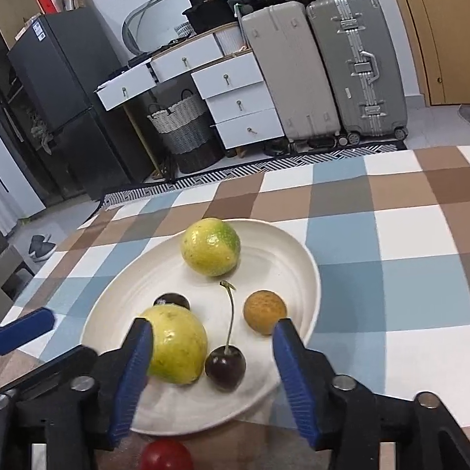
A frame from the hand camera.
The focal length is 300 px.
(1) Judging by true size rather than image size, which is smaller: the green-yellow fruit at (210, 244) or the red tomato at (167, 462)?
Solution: The red tomato
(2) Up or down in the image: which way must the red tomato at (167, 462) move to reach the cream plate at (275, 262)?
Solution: Up
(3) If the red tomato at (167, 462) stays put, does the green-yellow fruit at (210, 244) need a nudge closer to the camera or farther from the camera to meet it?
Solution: Closer
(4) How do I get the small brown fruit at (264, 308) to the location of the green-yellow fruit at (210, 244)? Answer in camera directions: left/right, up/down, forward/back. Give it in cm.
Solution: Left by 3.4 centimeters / up by 4.1 centimeters / forward by 4.9 centimeters
